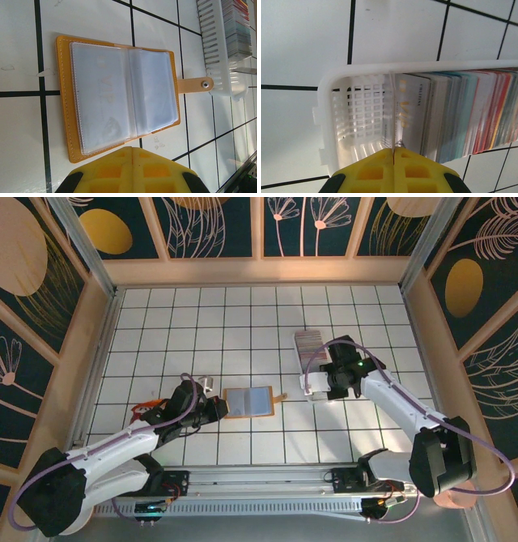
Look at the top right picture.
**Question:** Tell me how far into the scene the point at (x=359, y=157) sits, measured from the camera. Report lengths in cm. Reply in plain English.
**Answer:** In this image, the depth of the point at (x=359, y=157) is roughly 18.0cm.

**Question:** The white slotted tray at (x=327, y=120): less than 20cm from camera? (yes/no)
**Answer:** yes

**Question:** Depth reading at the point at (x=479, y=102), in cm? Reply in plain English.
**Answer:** From the lens, the point at (x=479, y=102) is about 14.5cm away.

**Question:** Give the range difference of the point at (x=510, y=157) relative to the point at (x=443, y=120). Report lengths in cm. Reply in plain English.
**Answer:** Subtracting the depth of the point at (x=443, y=120) from that of the point at (x=510, y=157) gives 17.0cm.

